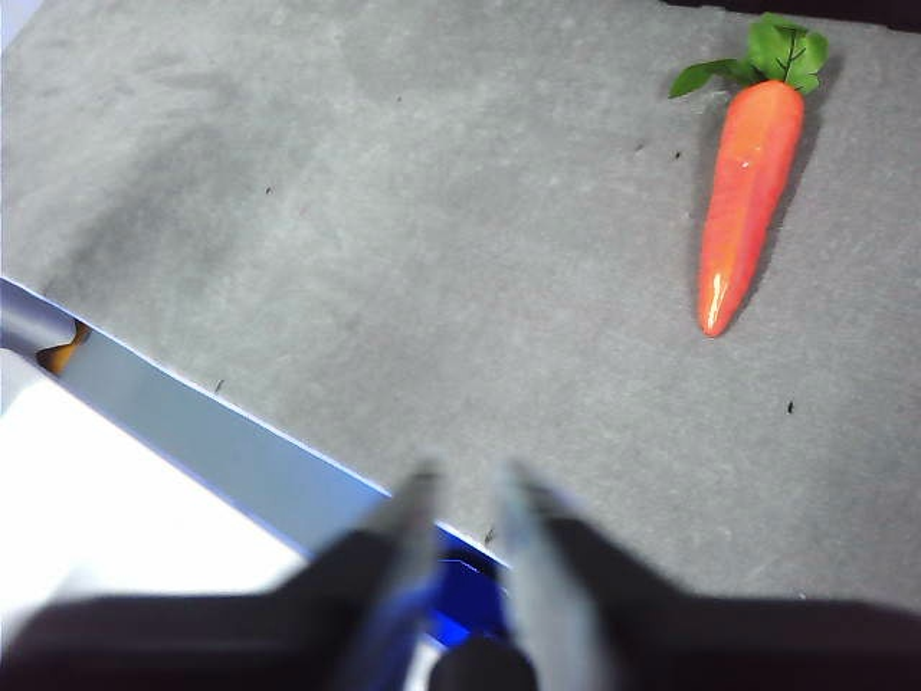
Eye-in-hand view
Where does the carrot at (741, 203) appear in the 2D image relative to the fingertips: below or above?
Above
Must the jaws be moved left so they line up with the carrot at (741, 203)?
No
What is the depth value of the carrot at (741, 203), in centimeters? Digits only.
33.6
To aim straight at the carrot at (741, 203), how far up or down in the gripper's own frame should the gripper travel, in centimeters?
up: 1.8
